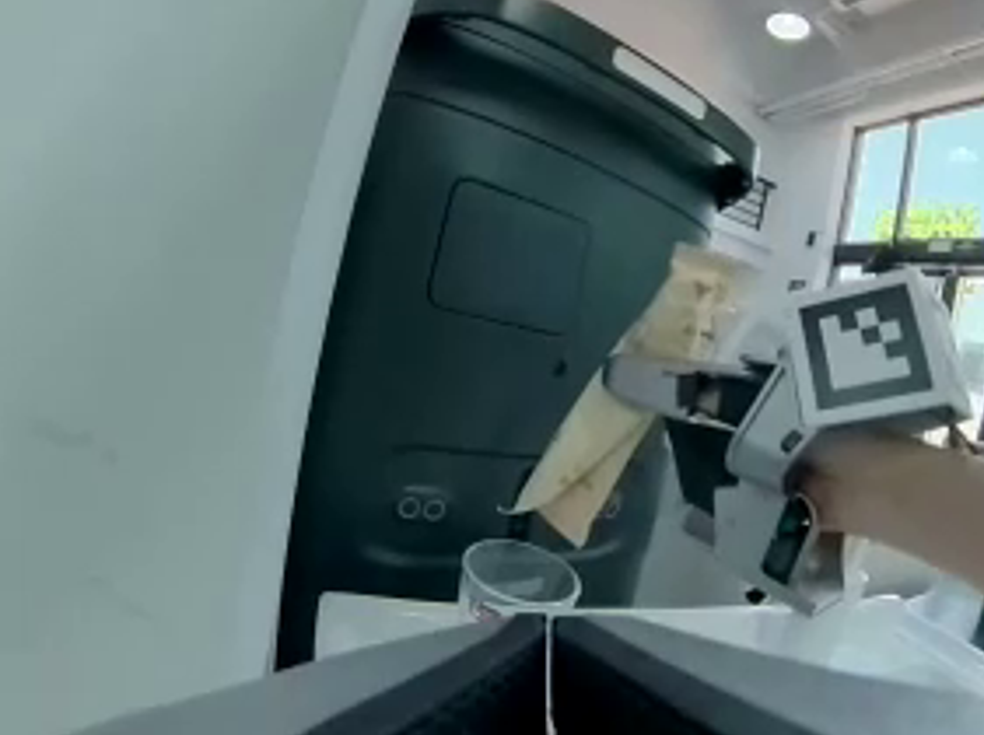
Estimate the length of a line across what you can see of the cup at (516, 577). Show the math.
Physical size ≈ 8.0 cm
Opposite edges: (463, 577), (576, 577)
Size in pixels = 576 - 463 = 113 px
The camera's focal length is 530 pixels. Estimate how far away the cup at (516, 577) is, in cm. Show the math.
Depth = focal length · physical size / size in pixels = 530 · 8.0 / 113 = 37.5 cm
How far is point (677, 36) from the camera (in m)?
5.398
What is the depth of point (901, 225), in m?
5.177
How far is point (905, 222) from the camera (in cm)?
513.2
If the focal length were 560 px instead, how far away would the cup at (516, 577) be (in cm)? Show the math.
Depth = focal length · physical size / size in pixels = 560 · 8.0 / 113 = 39.6 cm
